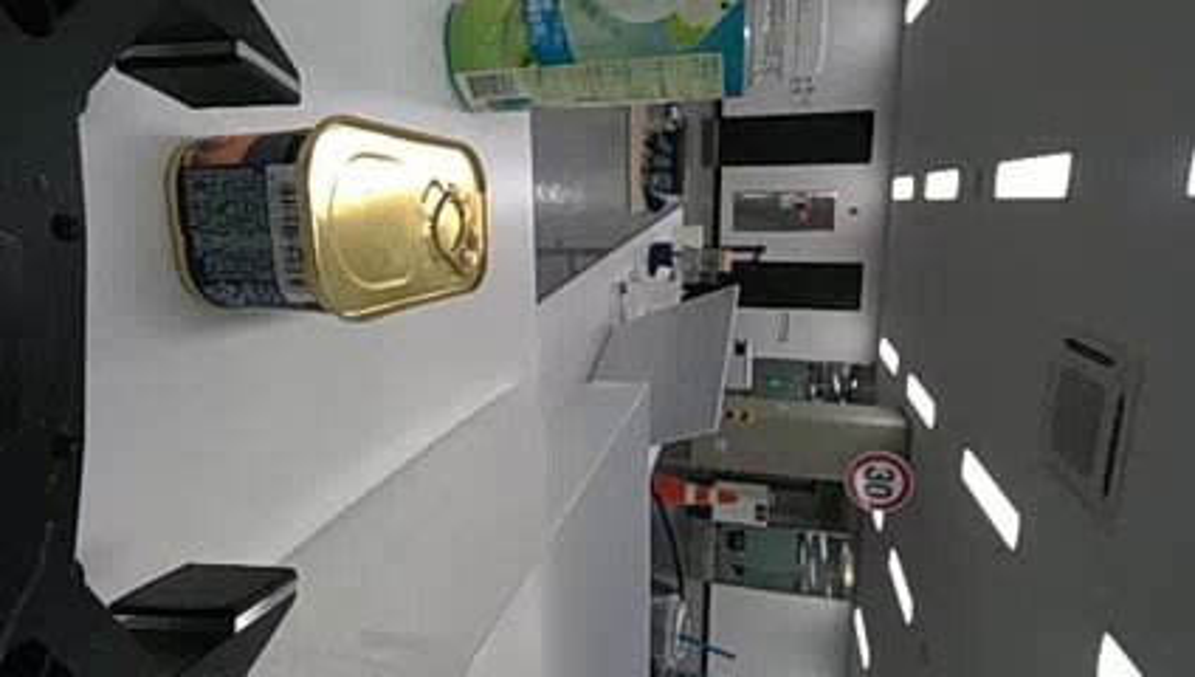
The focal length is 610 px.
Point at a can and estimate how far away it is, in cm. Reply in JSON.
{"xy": [331, 218], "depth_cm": 16.0}
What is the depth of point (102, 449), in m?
0.154
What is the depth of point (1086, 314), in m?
3.506
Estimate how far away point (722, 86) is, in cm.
28.8
